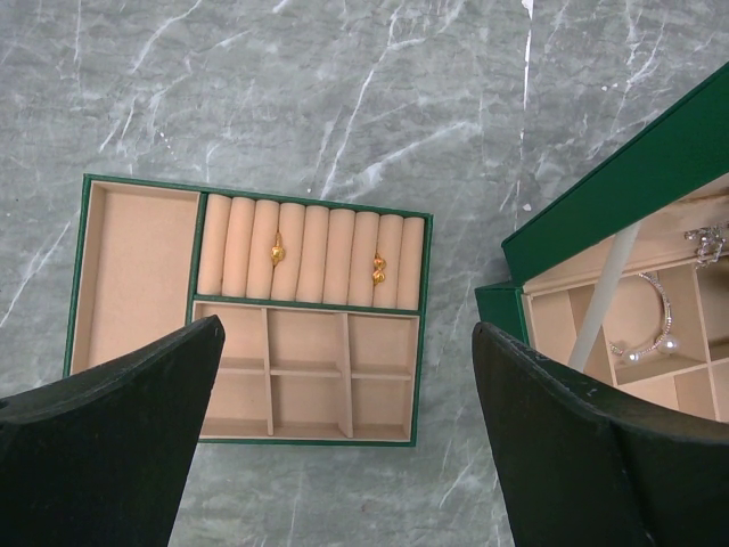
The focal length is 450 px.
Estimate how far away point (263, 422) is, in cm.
28.9
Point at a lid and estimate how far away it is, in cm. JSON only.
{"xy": [679, 154], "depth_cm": 15.2}
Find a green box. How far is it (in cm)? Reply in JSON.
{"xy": [109, 312], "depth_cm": 27.8}
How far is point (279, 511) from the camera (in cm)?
29.6
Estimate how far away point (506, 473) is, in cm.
11.2
